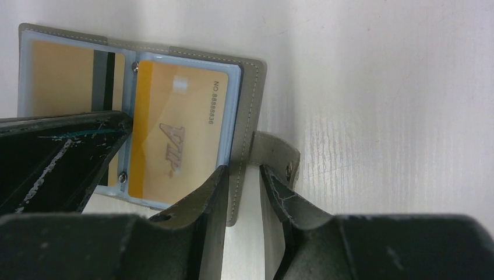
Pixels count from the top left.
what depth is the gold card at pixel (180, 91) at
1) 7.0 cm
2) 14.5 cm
2)
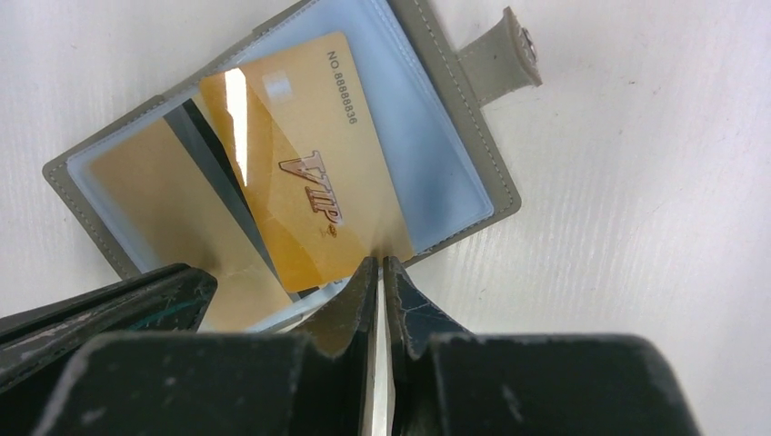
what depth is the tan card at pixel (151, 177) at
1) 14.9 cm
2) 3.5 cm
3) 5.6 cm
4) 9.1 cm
1)
